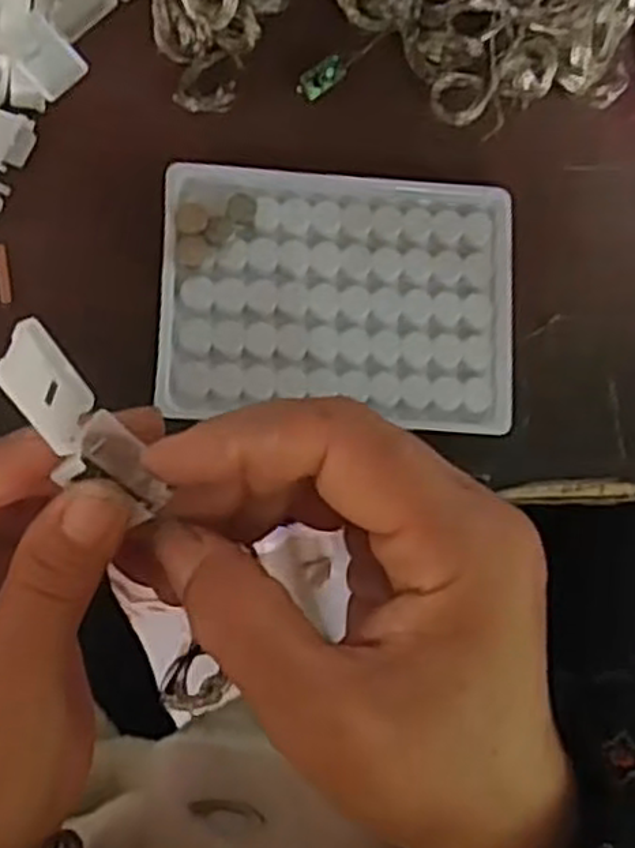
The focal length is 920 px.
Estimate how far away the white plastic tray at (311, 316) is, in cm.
34.4
